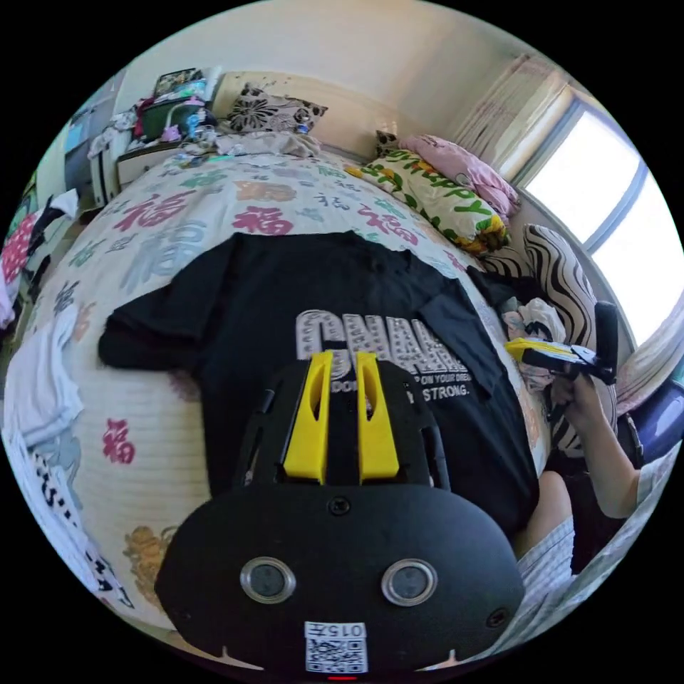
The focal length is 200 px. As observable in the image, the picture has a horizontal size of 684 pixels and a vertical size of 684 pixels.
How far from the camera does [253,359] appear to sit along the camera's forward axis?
0.699 ft

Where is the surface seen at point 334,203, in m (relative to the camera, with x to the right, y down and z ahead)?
(-0.036, -0.448, 0.521)

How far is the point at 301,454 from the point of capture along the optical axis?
0.065 metres

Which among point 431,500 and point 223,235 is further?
point 223,235

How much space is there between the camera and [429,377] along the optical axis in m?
0.285

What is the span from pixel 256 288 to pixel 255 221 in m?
0.216

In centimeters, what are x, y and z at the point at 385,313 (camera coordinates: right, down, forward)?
(6.7, -5.8, 32.9)

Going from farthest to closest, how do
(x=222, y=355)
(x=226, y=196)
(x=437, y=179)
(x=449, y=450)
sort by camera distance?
(x=437, y=179), (x=226, y=196), (x=449, y=450), (x=222, y=355)

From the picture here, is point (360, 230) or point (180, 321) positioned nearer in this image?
point (180, 321)

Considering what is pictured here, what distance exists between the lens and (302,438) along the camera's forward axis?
0.070m

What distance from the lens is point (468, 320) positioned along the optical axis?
42.5 cm

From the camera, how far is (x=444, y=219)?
2.591 feet

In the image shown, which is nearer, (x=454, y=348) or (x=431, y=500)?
(x=431, y=500)

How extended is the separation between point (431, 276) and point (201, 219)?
1.769 ft

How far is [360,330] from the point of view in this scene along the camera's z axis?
293mm

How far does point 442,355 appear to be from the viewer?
1.081 feet

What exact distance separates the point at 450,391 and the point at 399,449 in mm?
276

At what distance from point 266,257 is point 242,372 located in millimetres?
201

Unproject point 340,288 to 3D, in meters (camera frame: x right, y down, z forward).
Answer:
(-0.009, -0.100, 0.322)

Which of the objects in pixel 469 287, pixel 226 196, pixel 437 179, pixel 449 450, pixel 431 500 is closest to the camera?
pixel 431 500

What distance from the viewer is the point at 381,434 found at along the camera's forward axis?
72mm

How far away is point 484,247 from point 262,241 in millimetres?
1149

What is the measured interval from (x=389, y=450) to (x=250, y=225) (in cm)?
44.9
